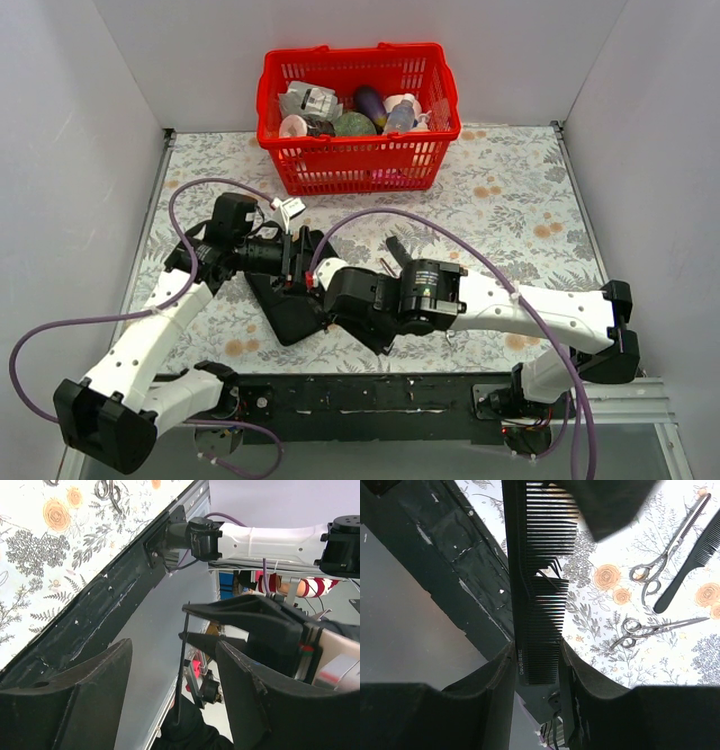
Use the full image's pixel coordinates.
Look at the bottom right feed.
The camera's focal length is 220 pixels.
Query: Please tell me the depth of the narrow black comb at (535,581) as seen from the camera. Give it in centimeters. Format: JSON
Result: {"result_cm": 11.1}
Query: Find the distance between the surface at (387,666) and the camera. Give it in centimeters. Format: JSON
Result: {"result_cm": 38.2}
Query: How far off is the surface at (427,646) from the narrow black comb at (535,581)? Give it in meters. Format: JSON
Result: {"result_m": 0.326}
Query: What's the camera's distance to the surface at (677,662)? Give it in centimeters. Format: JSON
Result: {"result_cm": 40.2}
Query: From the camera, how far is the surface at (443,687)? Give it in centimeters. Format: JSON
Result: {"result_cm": 40.4}
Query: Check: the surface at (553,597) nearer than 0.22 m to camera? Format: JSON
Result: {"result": true}
